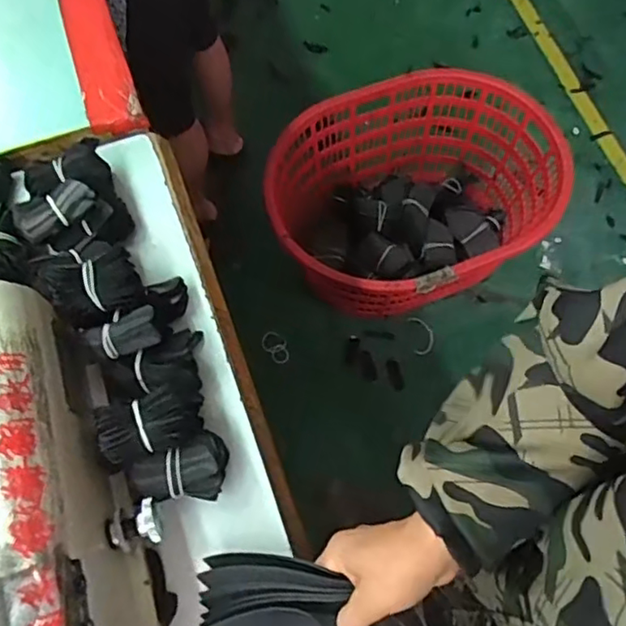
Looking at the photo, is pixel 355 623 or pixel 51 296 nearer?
pixel 355 623

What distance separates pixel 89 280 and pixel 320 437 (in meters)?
0.884

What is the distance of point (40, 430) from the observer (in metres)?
0.445

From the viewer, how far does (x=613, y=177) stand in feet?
5.105

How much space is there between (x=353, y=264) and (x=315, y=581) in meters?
0.983

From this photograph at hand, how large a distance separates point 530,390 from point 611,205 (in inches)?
52.05

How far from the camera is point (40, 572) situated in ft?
1.302

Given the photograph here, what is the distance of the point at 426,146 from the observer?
152.8 cm

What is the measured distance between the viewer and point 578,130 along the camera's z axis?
1635mm

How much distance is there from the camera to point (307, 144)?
1.393 metres

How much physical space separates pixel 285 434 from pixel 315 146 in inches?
25.75

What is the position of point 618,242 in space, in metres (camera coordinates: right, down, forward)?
(0.752, -0.175, 1.509)

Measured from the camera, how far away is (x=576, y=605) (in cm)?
33.2

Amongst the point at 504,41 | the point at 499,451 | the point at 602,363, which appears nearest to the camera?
the point at 602,363

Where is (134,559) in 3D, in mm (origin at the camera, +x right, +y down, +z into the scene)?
(-147, 203, 506)

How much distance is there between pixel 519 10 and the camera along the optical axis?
1865mm

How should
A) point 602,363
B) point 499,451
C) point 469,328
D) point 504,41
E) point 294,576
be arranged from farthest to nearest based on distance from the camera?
point 504,41
point 469,328
point 294,576
point 499,451
point 602,363

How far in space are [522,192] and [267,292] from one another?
65.2cm

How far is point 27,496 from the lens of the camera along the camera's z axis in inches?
16.40

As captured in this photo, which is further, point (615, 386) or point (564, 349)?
point (564, 349)

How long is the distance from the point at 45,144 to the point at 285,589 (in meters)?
0.546

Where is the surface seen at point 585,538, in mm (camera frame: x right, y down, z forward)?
(150, 124, 337)

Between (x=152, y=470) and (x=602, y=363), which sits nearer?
(x=602, y=363)
